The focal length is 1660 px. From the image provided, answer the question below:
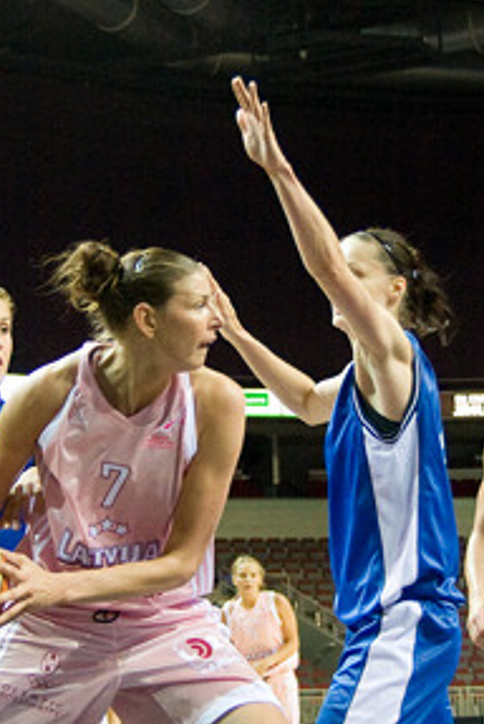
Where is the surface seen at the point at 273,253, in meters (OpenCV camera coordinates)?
(0.58, -1.99, 30.67)

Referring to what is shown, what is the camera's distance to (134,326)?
13.4 ft

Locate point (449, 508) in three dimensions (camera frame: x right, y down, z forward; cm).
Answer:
(56, 39, 448)

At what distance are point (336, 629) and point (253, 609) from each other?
19580 mm

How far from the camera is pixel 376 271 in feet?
15.1

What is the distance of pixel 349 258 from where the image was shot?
467 cm

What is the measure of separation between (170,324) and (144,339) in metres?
0.08

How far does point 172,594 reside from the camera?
14.0 feet

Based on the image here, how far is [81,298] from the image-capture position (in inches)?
166

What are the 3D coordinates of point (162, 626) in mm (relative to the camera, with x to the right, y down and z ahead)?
(-200, 669, 4188)

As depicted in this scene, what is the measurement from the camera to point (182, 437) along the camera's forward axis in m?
4.18

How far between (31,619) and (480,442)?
28.7 meters

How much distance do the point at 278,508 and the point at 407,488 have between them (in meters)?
26.8

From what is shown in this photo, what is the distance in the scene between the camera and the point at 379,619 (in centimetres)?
433

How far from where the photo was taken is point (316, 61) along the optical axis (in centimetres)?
2764

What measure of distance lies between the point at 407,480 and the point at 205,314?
0.76 m

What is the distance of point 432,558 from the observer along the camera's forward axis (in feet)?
14.4

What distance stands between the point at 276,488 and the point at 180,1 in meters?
10.3
